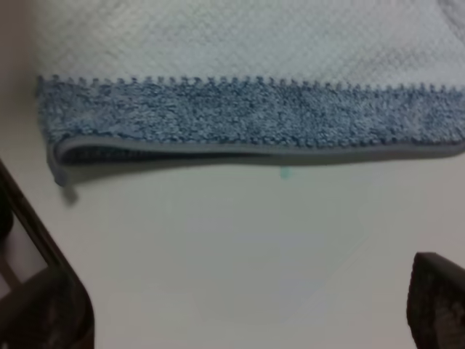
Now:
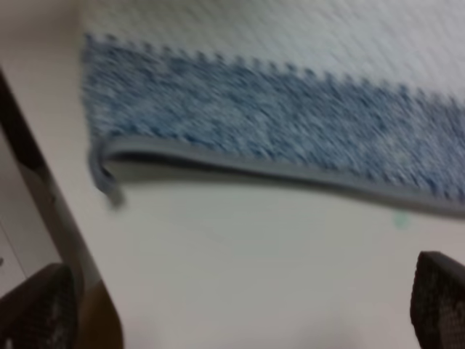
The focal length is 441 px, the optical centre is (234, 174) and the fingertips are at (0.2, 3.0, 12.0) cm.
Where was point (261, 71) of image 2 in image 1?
[165, 84]
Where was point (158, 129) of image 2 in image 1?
[97, 130]
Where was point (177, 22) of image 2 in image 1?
[101, 61]
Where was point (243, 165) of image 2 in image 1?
[162, 148]
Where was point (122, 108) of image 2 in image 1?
[69, 119]
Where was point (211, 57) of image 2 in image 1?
[128, 80]
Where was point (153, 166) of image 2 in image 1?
[97, 166]
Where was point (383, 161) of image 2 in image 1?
[260, 130]
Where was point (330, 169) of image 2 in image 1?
[225, 142]
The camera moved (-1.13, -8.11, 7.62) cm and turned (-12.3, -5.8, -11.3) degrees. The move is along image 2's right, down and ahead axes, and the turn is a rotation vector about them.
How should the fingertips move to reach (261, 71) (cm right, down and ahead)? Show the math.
In image 1: (165, 84)
Lens distortion: small
Corrected for the turn = (165, 84) rotated by (12.3, 5.8, 11.3) degrees = (237, -27)
Shift in y = -27 − 71 = -98 px
Pixels from centre = -27 − 174 = -201 px
Depth = (focal length × move down − pixels from centre × move ahead) ÷ shift = (441 × (-8.11) − (-201) × 7.62) ÷ (-98) = (-3576.51 − (-1531.62)) ÷ (-98) = -2044.89 ÷ (-98) = 20.9 cm
Right of the camera = (x − centre x) × depth ÷ focal length = (261 − 234) × 20.9 ÷ 441 = 1.3 cm
Down from the camera = (y − centre y) × depth ÷ focal length = (71 − 174) × 20.9 ÷ 441 = -4.9 cm
From the fingertips = (right, down, depth) − fingertips = (1.3, -4.9, 20.9) − (0.2, 3.0, 12.0) = (1.1, -7.9, 8.9) cm
Between the fingers? no
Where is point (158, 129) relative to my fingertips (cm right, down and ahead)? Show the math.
In image 1: (97, 130)
Lens distortion: small
Corrected for the turn = (97, 130) rotated by (12.3, 5.8, 11.3) degrees = (160, 11)
Shift in y = 11 − 129 = -118 px
Pixels from centre = 11 − 174 = -163 px
Depth = (focal length × move down − pixels from centre × move ahead) ÷ shift = (441 × (-8.11) − (-163) × 7.62) ÷ (-118) = (-3576.51 − (-1242.06)) ÷ (-118) = -2334.45 ÷ (-118) = 19.8 cm
Right of the camera = (x − centre x) × depth ÷ focal length = (158 − 234) × 19.8 ÷ 441 = -3.4 cm
Down from the camera = (y − centre y) × depth ÷ focal length = (129 − 174) × 19.8 ÷ 441 = -2.0 cm
From the fingertips = (right, down, depth) − fingertips = (-3.4, -2.0, 19.8) − (0.2, 3.0, 12.0) = (-3.6, -5.0, 7.8) cm
Between the fingers? no
